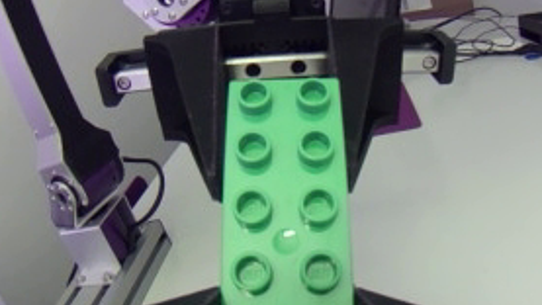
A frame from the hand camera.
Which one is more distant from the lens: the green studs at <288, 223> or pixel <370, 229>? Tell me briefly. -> Pixel <370, 229> is more distant.
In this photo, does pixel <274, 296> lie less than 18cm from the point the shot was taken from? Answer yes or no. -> Yes.
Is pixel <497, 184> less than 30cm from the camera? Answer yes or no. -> No.
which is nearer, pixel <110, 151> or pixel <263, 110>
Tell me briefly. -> Looks like pixel <263, 110>.
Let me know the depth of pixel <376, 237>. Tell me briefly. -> Its depth is about 43.9cm.
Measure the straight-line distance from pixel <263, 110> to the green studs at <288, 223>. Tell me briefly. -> Estimated: 3.5cm.
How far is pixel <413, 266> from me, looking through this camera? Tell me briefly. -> Roughly 38.1cm.
